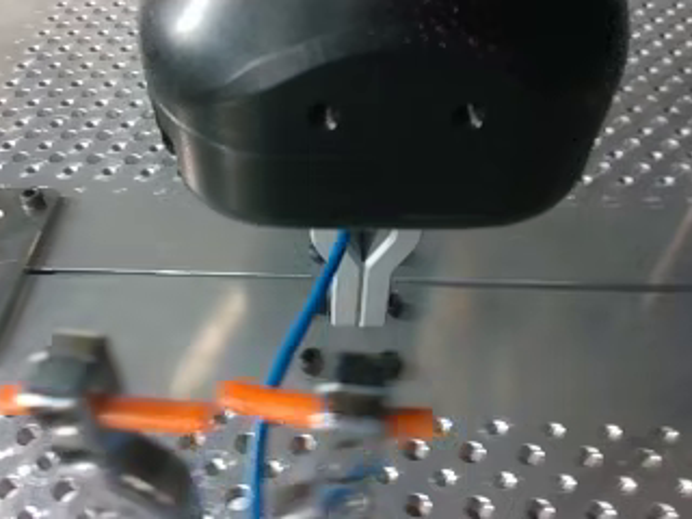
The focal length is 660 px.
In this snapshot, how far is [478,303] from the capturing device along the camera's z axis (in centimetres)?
28.0

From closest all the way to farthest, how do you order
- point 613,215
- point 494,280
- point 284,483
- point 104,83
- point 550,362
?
point 284,483 < point 550,362 < point 494,280 < point 613,215 < point 104,83

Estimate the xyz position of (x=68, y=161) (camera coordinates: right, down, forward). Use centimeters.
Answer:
(-14.5, -5.2, 33.9)

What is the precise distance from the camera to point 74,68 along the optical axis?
40.0 centimetres

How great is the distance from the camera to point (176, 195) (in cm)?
32.3

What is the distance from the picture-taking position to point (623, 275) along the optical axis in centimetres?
29.2

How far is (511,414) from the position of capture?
24.5cm

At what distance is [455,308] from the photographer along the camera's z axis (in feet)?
0.91

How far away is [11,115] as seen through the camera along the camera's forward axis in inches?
14.57

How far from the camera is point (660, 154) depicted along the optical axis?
1.148ft

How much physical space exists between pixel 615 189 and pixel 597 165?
1.8cm

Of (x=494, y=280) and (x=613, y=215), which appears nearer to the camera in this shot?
(x=494, y=280)

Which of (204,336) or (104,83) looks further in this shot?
(104,83)

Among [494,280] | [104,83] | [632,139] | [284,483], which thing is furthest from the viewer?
[104,83]

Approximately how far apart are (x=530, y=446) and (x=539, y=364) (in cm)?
3.7

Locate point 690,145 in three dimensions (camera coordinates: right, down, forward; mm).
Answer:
(178, -59, 355)

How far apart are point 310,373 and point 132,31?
0.960ft

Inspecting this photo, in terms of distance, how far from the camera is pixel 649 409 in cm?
24.8

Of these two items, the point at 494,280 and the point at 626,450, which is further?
the point at 494,280

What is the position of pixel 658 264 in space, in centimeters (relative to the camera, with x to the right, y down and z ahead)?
(13.7, 0.3, 29.7)

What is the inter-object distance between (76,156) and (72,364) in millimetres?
314

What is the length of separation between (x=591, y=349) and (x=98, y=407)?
0.24m
